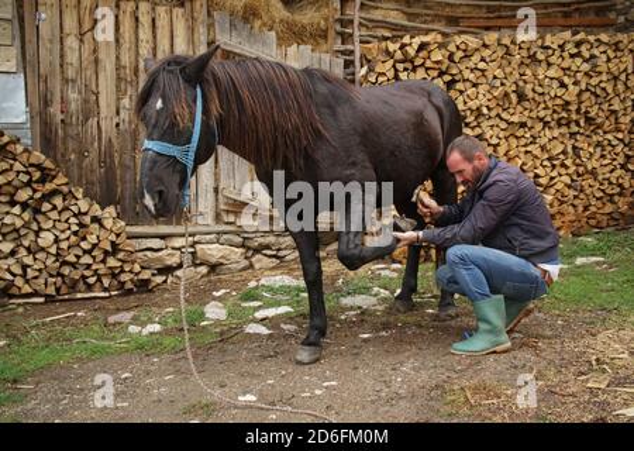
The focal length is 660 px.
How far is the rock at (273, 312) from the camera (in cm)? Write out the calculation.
Edge pixels: (253, 316), (293, 309)
True size ≈ 35.1 cm
Size in pixels = √((293 − 253)² + (316 − 309)²) = 41 px
Distance from the camera = focal length × true size ÷ size in pixels = 660 × 35.1 ÷ 41 = 565.0 cm
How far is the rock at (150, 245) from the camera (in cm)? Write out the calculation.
Edge pixels: (134, 245), (165, 243)
True size ≈ 32.8 cm
Size in pixels = √((165 − 134)² + (245 − 243)²) = 31 px
Distance from the camera = focal length × true size ÷ size in pixels = 660 × 32.8 ÷ 31 = 698.3 cm
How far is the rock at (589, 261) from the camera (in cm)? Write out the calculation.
Edge pixels: (574, 262), (604, 258)
True size ≈ 33.3 cm
Size in pixels = √((604 − 574)² + (262 − 258)²) = 30 px
Distance from the camera = focal length × true size ÷ size in pixels = 660 × 33.3 ÷ 30 = 732.6 cm
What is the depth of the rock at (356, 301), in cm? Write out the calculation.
Edge pixels: (338, 300), (378, 303)
True size ≈ 35.8 cm
Size in pixels = √((378 − 338)² + (303 − 300)²) = 40 px
Distance from the camera = focal length × true size ÷ size in pixels = 660 × 35.8 ÷ 40 = 590.7 cm
